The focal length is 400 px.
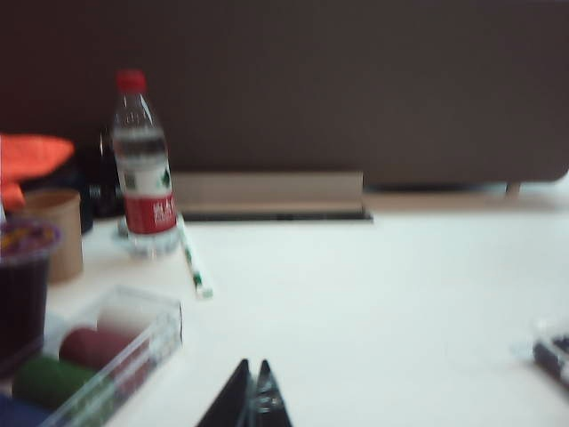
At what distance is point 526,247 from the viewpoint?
23.15 inches

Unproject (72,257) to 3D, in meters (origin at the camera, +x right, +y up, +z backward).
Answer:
(-0.262, -0.051, -0.484)

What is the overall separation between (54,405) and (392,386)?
0.254 metres

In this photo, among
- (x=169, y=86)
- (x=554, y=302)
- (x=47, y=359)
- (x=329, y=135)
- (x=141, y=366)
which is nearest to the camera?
(x=47, y=359)

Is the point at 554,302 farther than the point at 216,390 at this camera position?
Yes

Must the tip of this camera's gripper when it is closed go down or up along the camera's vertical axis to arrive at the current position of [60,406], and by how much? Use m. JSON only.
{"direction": "down", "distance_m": 0.092}

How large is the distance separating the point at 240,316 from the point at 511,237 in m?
0.439

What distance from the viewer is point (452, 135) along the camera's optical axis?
2.425 feet

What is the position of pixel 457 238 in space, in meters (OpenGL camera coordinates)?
(0.250, -0.037, -0.611)

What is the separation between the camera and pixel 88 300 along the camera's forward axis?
45.1 cm

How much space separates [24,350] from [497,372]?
400mm

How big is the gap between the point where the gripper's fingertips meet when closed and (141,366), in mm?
279

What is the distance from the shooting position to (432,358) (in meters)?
0.371

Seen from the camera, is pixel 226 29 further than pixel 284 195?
No

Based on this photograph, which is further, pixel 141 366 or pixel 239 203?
pixel 239 203

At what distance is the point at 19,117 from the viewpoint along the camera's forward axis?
0.686 meters

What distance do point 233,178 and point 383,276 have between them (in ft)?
1.130

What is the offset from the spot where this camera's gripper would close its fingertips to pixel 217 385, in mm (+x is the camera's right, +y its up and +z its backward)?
(-53, -104, -242)

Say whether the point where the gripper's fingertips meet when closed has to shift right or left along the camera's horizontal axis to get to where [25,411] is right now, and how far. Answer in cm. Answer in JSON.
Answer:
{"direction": "left", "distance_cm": 16.5}

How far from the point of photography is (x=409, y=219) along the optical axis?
0.683 metres

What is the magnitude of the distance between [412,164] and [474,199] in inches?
5.61

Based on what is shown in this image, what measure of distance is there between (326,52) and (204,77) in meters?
0.204

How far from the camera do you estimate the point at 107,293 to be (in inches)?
18.31

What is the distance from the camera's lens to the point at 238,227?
64.4 centimetres

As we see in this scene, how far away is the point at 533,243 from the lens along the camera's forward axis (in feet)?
1.973

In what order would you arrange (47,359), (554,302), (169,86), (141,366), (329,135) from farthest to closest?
1. (329,135)
2. (169,86)
3. (554,302)
4. (141,366)
5. (47,359)

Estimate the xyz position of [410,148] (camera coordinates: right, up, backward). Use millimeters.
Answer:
(218, 123, -746)
